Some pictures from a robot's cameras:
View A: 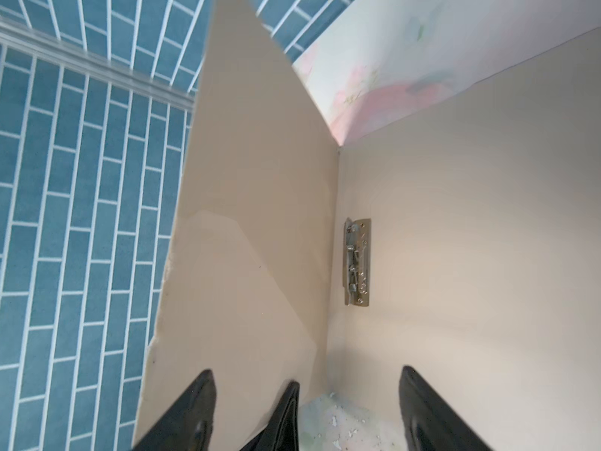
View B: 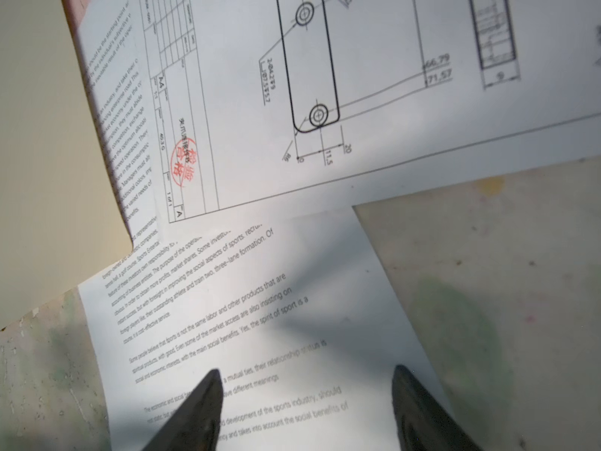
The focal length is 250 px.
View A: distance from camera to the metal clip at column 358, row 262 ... 322 millimetres
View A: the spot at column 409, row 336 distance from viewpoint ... 257 millimetres
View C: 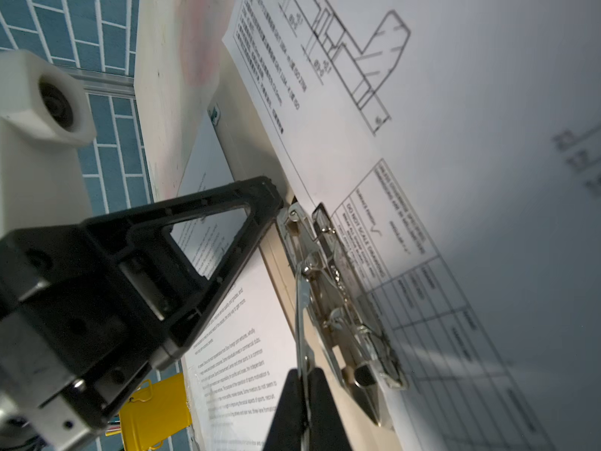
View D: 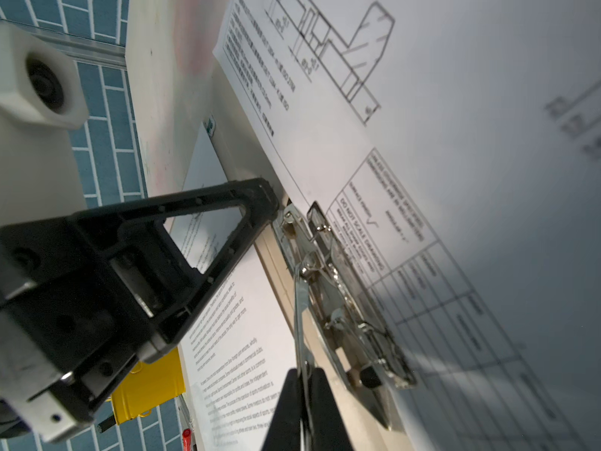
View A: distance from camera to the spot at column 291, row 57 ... 541 millimetres
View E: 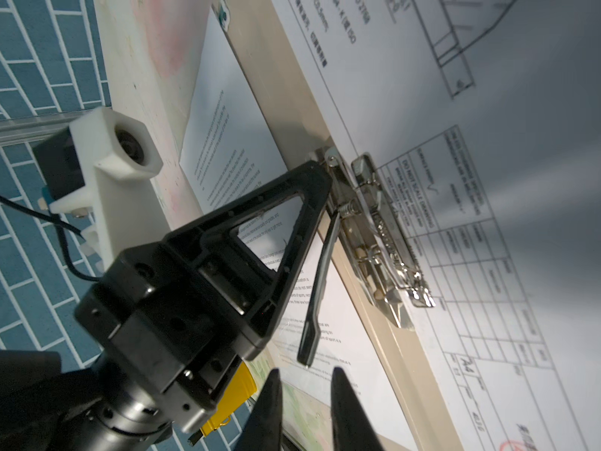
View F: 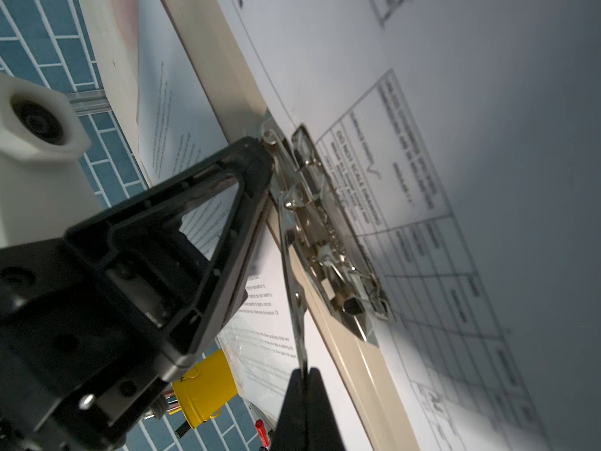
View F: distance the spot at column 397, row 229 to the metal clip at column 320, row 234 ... 31 millimetres
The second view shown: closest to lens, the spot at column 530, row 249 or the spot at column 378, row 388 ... The spot at column 530, row 249
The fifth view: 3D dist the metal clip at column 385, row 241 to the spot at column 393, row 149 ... 41 millimetres
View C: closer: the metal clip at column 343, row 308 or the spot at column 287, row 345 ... The metal clip at column 343, row 308
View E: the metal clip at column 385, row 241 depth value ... 123 millimetres
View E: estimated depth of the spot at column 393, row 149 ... 104 millimetres
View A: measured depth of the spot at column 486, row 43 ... 236 millimetres
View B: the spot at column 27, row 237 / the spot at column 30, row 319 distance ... 73 millimetres
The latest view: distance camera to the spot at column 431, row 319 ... 75 millimetres
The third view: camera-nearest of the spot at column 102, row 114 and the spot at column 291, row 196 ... The spot at column 291, row 196
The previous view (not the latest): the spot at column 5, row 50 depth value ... 409 millimetres
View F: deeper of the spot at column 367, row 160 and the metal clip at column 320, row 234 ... The metal clip at column 320, row 234
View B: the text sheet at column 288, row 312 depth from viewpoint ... 113 millimetres
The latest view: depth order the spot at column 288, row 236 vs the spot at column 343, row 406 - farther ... The spot at column 343, row 406
